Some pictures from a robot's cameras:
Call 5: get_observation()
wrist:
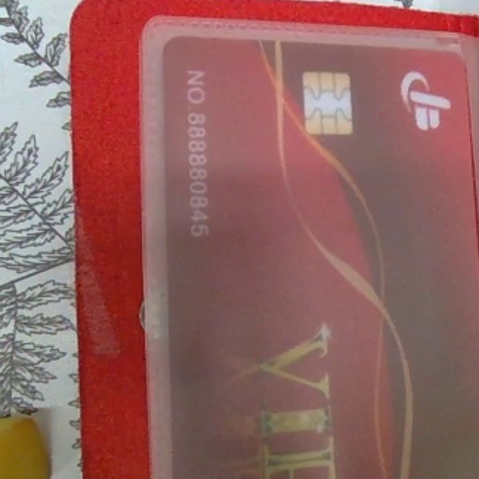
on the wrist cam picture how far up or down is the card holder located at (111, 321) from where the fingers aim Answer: The gripper's vertical error to the card holder located at (111, 321), expressed in its own frame, is 2.1 centimetres up.
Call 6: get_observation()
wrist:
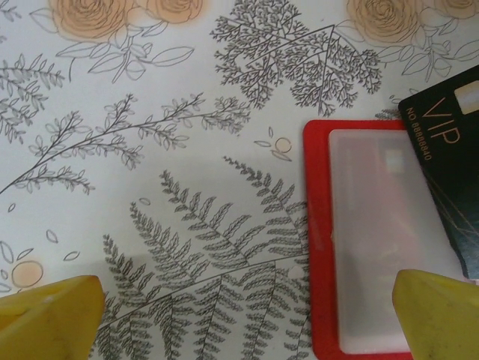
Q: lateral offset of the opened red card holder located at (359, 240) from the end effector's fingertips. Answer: For the fingers to line up with the opened red card holder located at (359, 240), the hand should shift 5.2 centimetres to the right.
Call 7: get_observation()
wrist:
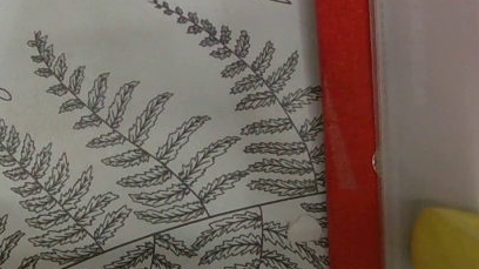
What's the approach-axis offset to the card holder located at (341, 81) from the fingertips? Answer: The card holder located at (341, 81) lies ahead of the gripper tips, along the gripper axis, by 1.8 centimetres.
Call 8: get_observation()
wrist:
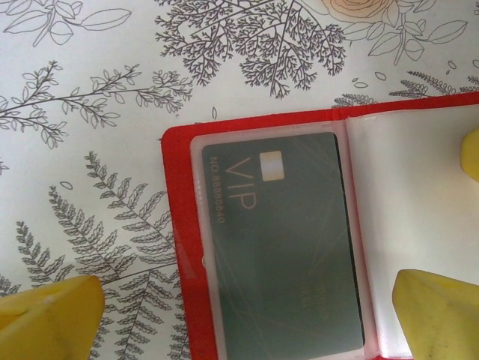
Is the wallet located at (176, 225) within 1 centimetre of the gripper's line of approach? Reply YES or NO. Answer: NO
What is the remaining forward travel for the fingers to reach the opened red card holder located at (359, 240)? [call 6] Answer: The approach-axis offset between the TCP and the opened red card holder located at (359, 240) is 3.8 centimetres.
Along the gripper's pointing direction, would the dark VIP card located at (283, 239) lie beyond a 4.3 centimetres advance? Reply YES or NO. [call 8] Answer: NO
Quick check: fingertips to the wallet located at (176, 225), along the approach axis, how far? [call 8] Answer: Along where the gripper points, the separation between its tips and the wallet located at (176, 225) is 2.5 centimetres.
